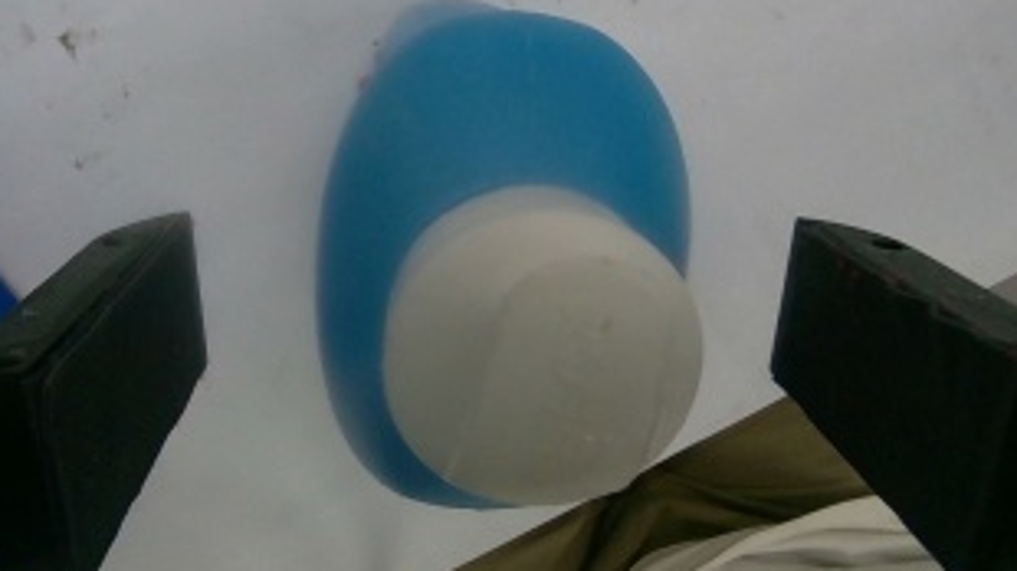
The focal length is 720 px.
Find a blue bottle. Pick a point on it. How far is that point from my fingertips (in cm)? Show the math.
Where the fingertips would meet: pixel (477, 252), depth ≈ 11.4 cm
Blue bottle: pixel (493, 139), depth ≈ 8.4 cm
Ahead = object depth − fingertip depth = 8.4 − 11.4 = -3.0 cm
Right of the fingertips ≈ 0.0 cm
Down from the fingertips ≈ -1.5 cm
Distance = √(ahead² + right² + down²) = √((-3.0)² + 0.0² + (-1.5)²) = 3.4 cm
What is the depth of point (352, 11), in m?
0.243
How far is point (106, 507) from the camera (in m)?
0.075
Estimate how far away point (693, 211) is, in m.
0.269
